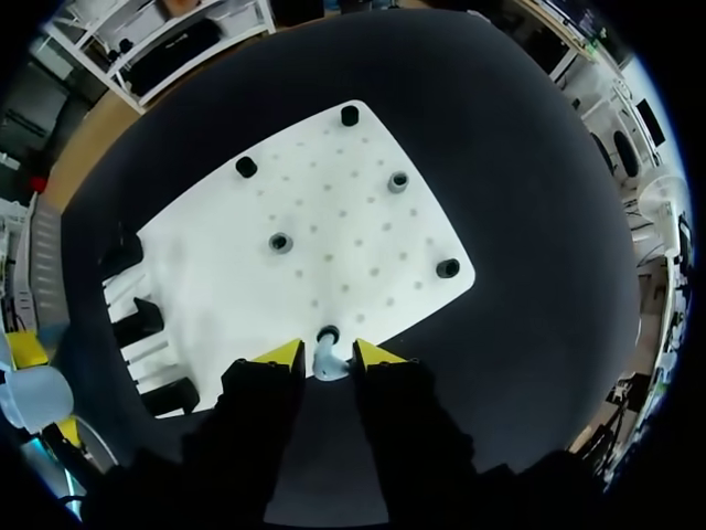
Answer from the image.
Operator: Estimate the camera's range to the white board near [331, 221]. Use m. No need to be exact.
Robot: That's 0.14m.
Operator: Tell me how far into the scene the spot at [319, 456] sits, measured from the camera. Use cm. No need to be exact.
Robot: 13cm, roughly.
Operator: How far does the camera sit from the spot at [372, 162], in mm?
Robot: Estimated at 146mm.
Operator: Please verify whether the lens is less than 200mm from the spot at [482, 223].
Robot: yep
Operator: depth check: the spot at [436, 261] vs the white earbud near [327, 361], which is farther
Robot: The spot at [436, 261] is more distant.
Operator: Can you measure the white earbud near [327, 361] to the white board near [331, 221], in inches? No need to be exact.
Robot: Around 3in, point to point.
